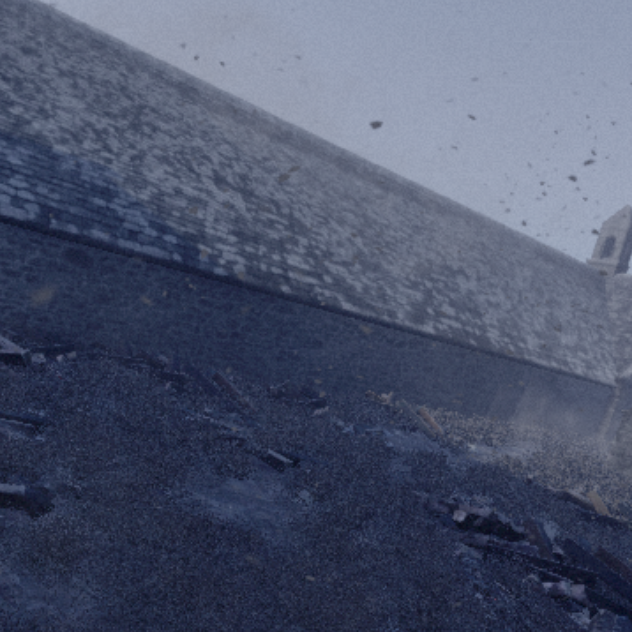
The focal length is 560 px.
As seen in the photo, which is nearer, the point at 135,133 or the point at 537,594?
the point at 537,594

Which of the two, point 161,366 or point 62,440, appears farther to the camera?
point 161,366

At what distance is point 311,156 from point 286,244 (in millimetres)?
6512

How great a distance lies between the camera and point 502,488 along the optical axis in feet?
35.8

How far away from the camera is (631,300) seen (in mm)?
30937

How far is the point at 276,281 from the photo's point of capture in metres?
15.7

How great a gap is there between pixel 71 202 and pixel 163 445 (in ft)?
24.2

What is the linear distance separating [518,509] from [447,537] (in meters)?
3.60

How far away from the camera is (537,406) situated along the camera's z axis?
75.4 feet

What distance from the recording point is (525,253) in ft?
95.2

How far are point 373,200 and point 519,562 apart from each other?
1756 cm

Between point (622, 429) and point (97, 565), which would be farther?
point (622, 429)

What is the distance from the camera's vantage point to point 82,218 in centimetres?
1294

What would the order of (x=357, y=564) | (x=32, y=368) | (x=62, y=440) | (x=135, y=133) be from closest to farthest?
(x=357, y=564) → (x=62, y=440) → (x=32, y=368) → (x=135, y=133)

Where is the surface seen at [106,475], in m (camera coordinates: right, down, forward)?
(-2.54, 1.95, 6.63)

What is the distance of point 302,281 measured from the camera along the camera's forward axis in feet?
53.8

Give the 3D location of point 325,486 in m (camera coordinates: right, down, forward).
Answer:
(0.13, 2.44, 7.85)

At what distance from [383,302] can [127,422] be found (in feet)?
36.9

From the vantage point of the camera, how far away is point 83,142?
47.7 feet

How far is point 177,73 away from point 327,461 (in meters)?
15.2

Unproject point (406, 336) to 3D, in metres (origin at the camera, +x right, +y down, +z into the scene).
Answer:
(2.94, 0.73, 18.52)

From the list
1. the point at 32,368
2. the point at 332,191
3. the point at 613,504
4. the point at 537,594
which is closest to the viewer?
the point at 537,594

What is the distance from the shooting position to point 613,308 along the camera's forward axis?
3096 centimetres
